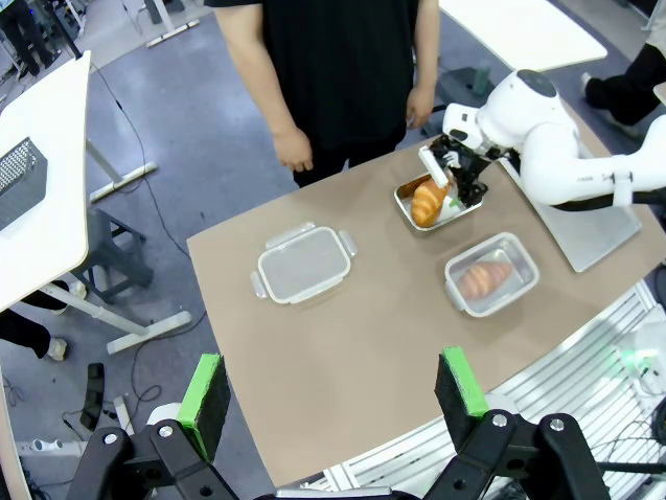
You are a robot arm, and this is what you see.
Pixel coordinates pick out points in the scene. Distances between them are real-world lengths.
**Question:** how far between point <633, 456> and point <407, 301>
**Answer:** Close to 812 mm.

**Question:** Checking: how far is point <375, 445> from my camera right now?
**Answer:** Its depth is about 663 mm.

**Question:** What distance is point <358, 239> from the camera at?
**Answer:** Its depth is about 842 mm.

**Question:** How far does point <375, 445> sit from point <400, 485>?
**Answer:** Straight line: 185 mm.

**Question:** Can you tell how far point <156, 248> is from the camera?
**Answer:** The camera is 1877 mm from point <156, 248>.

